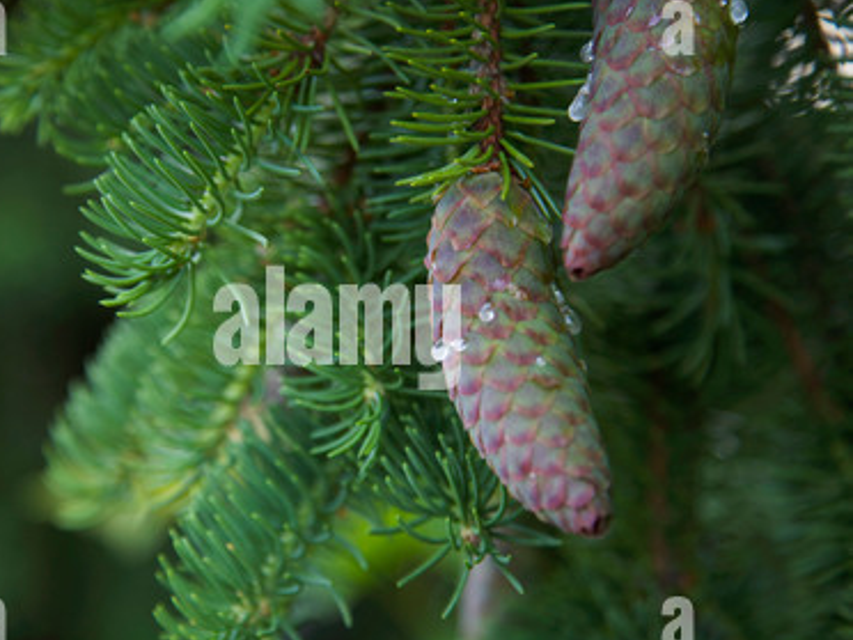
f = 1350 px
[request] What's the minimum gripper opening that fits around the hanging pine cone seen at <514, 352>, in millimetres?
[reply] Maybe 28 mm.
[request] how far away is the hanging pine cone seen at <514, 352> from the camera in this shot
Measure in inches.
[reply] I'd say 11.6 in.
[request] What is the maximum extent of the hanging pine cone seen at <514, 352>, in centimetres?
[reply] It's about 8.0 cm long.
